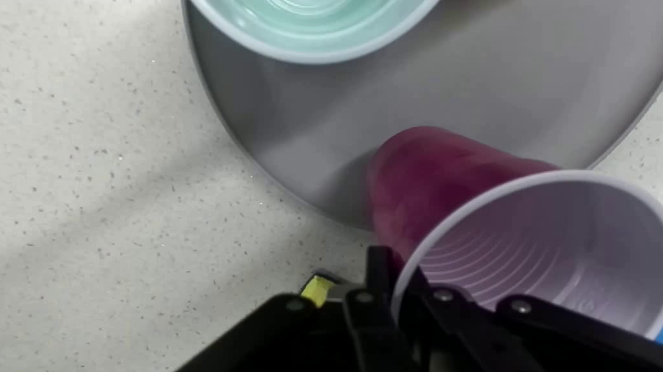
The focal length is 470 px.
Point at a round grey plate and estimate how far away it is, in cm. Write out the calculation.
Location: (534, 74)
Opposite edges: (219, 114), (643, 112)
Apparent size = sqrt((643 - 219)**2 + (114 - 112)**2) = 424 px
Physical size ~ 23.8 cm
Depth = focal length * physical size / apparent size = 470 * 23.8 / 424 = 26.4 cm
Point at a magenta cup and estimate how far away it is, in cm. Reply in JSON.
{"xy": [511, 226], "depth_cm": 20.8}
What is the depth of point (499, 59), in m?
0.261
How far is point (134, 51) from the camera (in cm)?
25.6
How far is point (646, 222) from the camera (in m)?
0.146
